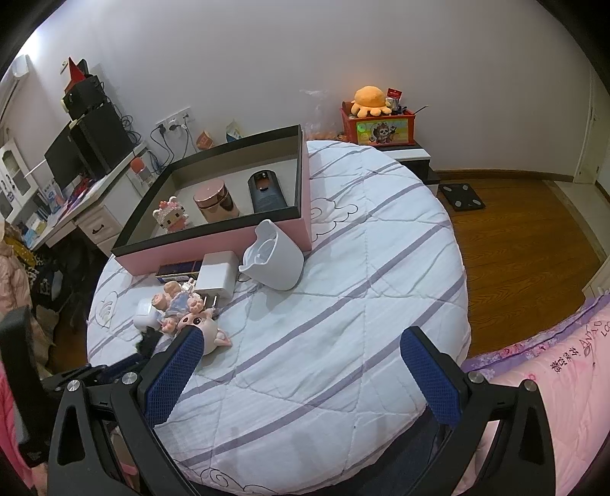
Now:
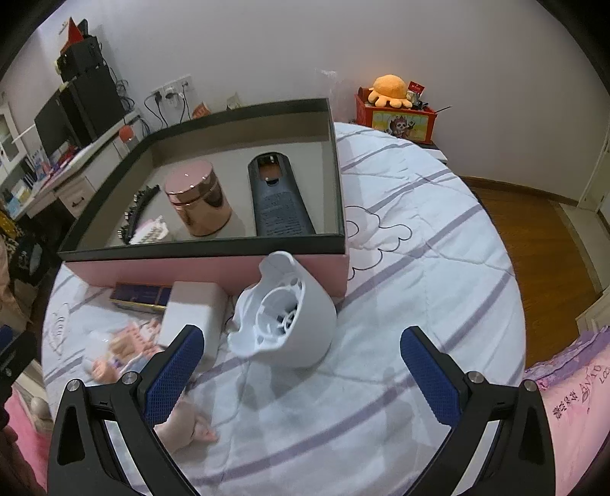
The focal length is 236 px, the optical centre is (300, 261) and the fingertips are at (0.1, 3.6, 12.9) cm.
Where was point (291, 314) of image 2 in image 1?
[271, 250]
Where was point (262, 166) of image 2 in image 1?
[257, 181]
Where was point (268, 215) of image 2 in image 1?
[262, 210]
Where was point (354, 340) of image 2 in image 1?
[316, 272]
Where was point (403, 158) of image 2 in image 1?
[360, 159]
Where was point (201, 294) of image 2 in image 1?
[222, 257]
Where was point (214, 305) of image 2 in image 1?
[230, 263]
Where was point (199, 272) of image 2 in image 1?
[220, 244]
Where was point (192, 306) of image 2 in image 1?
[217, 264]
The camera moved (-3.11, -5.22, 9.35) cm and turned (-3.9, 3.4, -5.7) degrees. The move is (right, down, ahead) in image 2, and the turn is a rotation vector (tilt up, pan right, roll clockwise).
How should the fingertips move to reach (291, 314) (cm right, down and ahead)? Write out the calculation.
Match in image 1: (271, 250)
Lens distortion: small
Without the rotation = (271, 250) rotated by (3.9, -3.4, 5.7) degrees = (259, 230)
Parallax in y = 230 - 314 = -84 px
Pixels from centre = 230 - 261 = -31 px
Depth = (focal length * move down - pixels from centre * move ahead) / parallax = (236 * (-5.22) - (-31) * 9.35) / (-84) = (-1231.92 - (-289.85)) / (-84) = -942.07 / (-84) = 11.2 cm
Right of the camera = (x - centre x) * depth / focal length = (291 - 300) * 11.2 / 236 = -0.4 cm
Down from the camera = (y - centre y) * depth / focal length = (314 - 261) * 11.2 / 236 = 2.5 cm
Offset = (right, down, depth) - fingertips = (-0.4, 2.5, 11.2) - (0.1, 3.6, 12.9) = (-0.5, -1.1, -1.7) cm
Between the fingers? maybe
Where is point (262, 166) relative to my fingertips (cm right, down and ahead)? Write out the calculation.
Match in image 1: (257, 181)
Lens distortion: small
Without the rotation = (257, 181) rotated by (3.9, -3.4, 5.7) degrees = (250, 157)
Parallax in x = 250 - 262 = -12 px
Pixels from centre = 250 - 300 = -50 px
Depth = (focal length * move right - pixels from centre * move ahead) / parallax = (236 * (-3.11) - (-50) * 9.35) / (-12) = (-733.96 - (-467.5)) / (-12) = -266.46 / (-12) = 22.2 cm
Right of the camera: about -3.9 cm
Down from the camera: about -9.6 cm
Offset = (right, down, depth) - fingertips = (-3.9, -9.6, 22.2) - (0.1, 3.6, 12.9) = (-4.0, -13.2, 9.3) cm
Between the fingers? no
